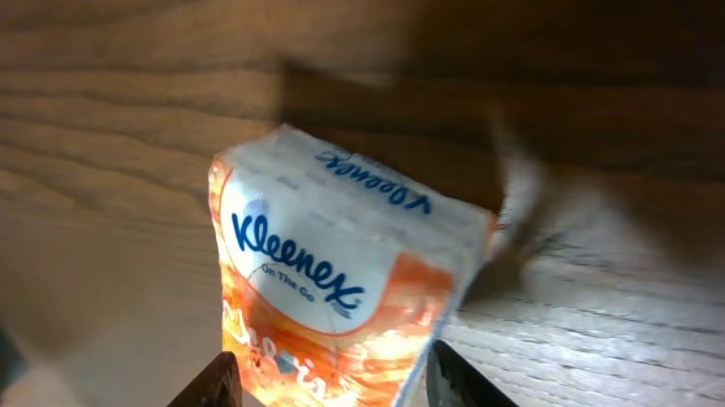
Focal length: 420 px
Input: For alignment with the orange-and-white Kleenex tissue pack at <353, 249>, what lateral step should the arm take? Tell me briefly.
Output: 0.6 centimeters right or so.
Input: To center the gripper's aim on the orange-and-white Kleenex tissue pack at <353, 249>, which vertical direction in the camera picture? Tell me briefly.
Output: The gripper should go up.
